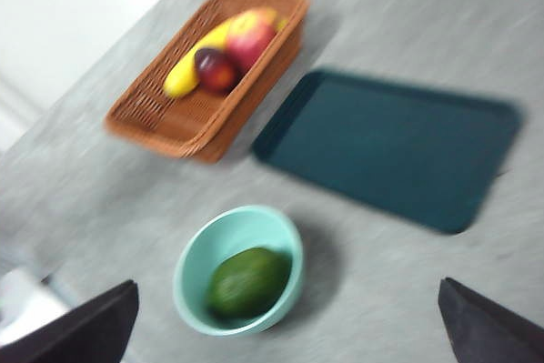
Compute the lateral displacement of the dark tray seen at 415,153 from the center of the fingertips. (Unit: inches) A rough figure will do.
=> right: 5
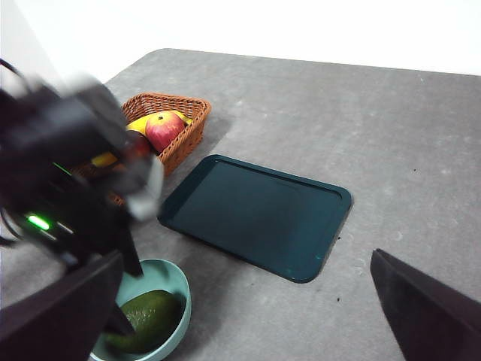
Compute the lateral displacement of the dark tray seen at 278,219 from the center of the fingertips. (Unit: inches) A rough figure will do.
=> right: 2
